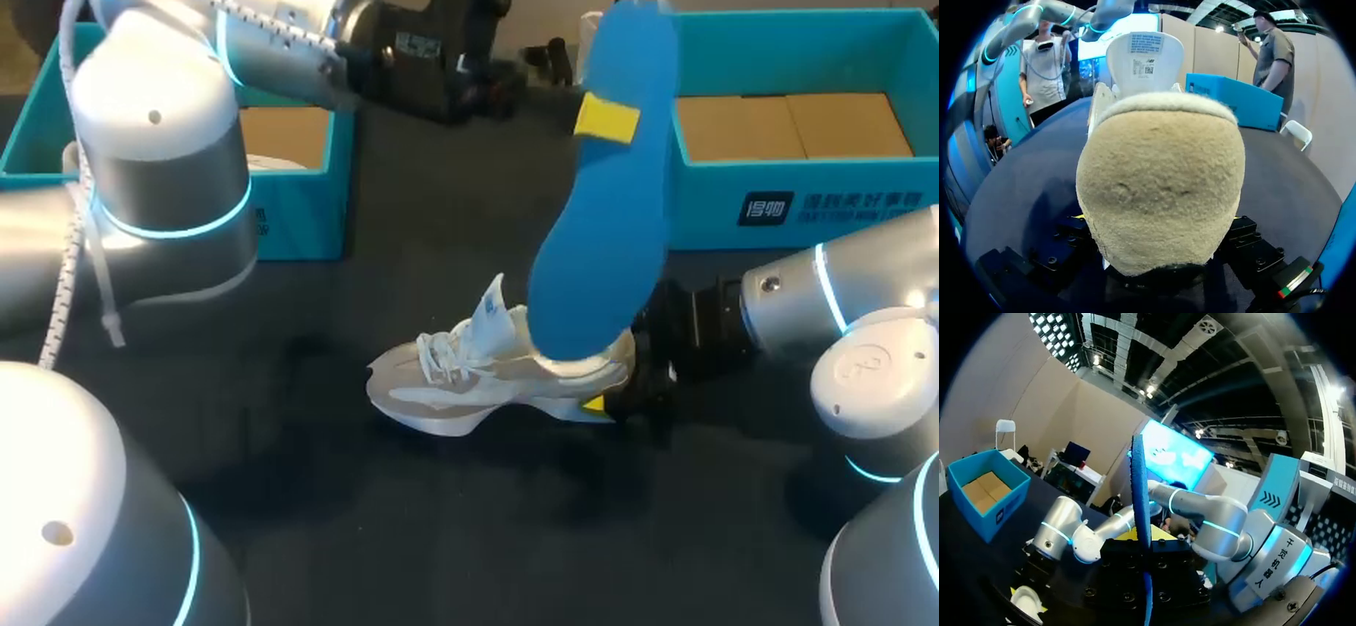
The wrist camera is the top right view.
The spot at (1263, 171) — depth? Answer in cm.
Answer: around 19 cm
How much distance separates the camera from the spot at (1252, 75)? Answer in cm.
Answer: around 161 cm
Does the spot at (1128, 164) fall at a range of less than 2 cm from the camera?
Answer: no
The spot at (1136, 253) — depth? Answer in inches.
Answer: around 2 in
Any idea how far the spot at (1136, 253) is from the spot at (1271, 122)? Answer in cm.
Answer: around 56 cm
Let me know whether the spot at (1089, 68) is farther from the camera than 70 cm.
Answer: yes
